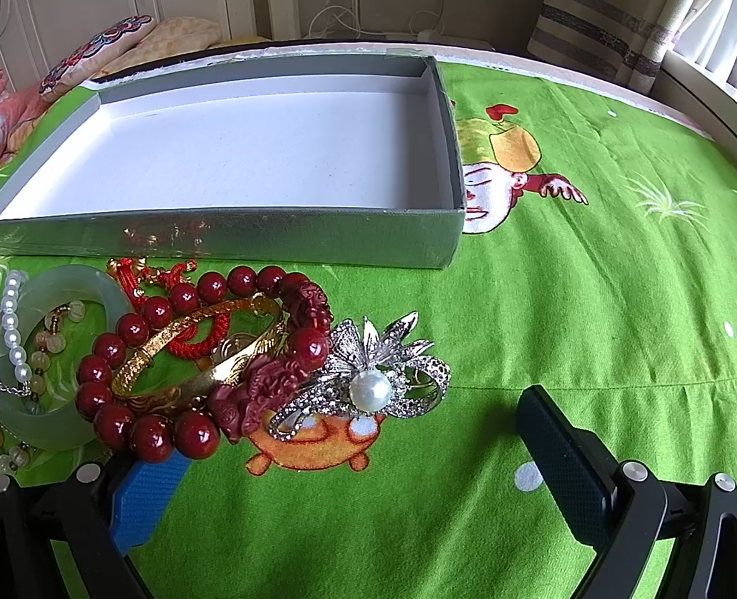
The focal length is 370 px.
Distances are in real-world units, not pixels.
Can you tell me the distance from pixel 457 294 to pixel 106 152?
0.857 feet

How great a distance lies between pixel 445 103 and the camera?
171 millimetres

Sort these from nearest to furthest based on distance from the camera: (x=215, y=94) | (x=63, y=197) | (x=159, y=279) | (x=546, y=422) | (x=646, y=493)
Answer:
1. (x=646, y=493)
2. (x=546, y=422)
3. (x=159, y=279)
4. (x=63, y=197)
5. (x=215, y=94)

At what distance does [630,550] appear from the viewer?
0.138 ft

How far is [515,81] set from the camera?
0.272 metres

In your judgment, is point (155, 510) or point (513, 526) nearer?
point (155, 510)

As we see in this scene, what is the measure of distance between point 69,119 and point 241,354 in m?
0.291

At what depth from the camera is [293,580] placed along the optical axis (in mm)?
83

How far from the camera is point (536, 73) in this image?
0.968 feet

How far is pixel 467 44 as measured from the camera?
0.758 m

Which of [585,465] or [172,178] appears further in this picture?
[172,178]

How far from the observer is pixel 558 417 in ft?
0.288

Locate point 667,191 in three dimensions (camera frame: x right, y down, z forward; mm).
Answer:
(212, -75, 190)

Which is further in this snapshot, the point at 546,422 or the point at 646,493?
the point at 546,422

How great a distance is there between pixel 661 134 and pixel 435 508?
377 millimetres

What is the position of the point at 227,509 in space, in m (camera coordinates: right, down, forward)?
(-0.043, 0.065, 0.095)

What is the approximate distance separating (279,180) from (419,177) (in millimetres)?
71

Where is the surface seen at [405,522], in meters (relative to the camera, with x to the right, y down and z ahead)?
(0.011, 0.065, 0.094)

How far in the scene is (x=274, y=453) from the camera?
0.106m

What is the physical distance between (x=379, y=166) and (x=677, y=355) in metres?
0.173

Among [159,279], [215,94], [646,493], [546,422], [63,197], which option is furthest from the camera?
[215,94]

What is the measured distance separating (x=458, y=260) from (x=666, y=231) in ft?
0.468

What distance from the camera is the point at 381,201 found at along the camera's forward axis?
168 millimetres
